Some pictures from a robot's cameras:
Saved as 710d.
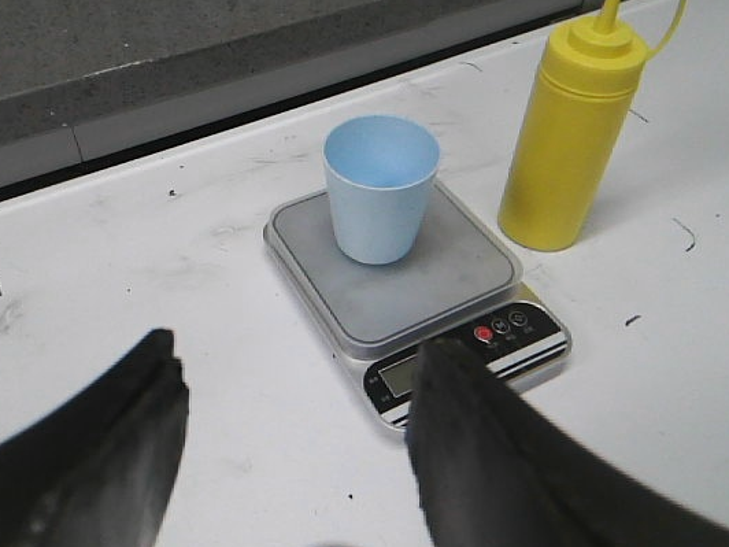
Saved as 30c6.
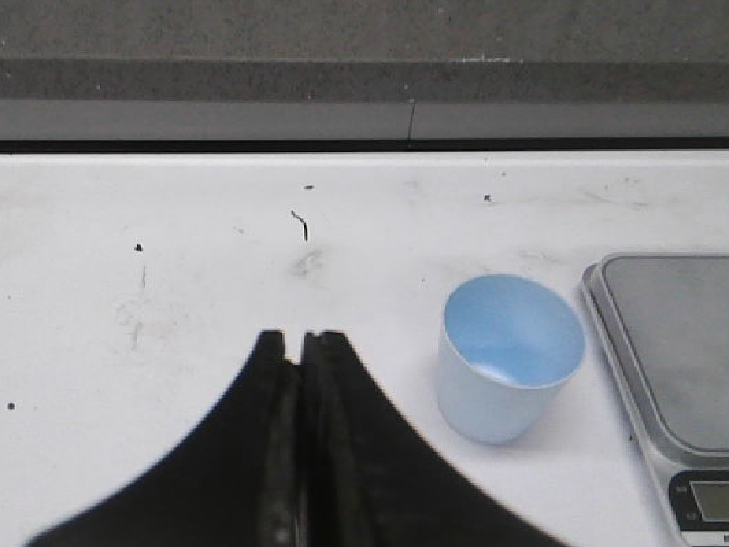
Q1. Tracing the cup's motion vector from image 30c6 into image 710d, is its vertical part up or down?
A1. Up.

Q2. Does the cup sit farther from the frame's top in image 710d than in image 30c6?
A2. No.

